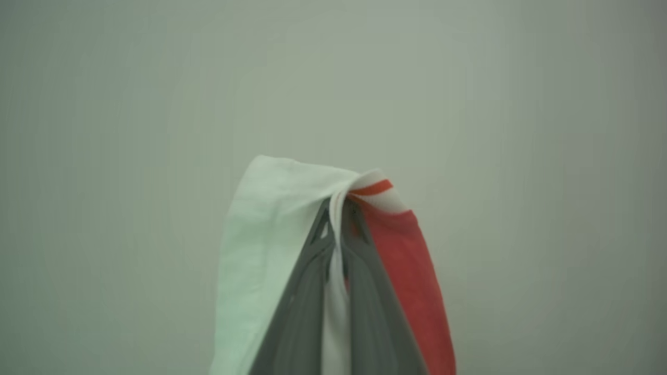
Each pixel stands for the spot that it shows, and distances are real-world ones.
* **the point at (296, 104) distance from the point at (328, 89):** 4 centimeters
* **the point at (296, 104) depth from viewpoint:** 32 centimeters
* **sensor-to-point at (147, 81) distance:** 31 centimeters
